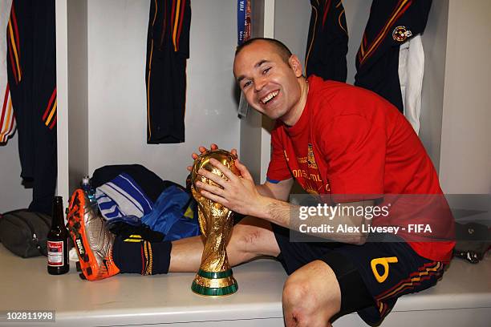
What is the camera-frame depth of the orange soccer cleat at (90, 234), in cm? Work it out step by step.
Edges: (78, 188), (105, 278)
True size across the view ≈ 31.4 cm
Size in pixels = √((105 - 78)² + (278 - 188)²) = 94 px
Focal length ≈ 510 px
Depth = focal length × true size / size in pixels = 510 × 31.4 / 94 = 170.4 cm
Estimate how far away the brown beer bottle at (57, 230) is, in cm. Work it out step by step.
Edges: (56, 196), (58, 274)
True size across the view ≈ 27.5 cm
Size in pixels = √((58 - 56)² + (274 - 196)²) = 78 px
Depth = focal length × true size / size in pixels = 510 × 27.5 / 78 = 179.8 cm
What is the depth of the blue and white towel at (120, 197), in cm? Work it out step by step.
Edges: (101, 214), (142, 190)
True size across the view ≈ 20.2 cm
Size in pixels = √((142 - 101)² + (214 - 190)²) = 48 px
Depth = focal length × true size / size in pixels = 510 × 20.2 / 48 = 214.6 cm
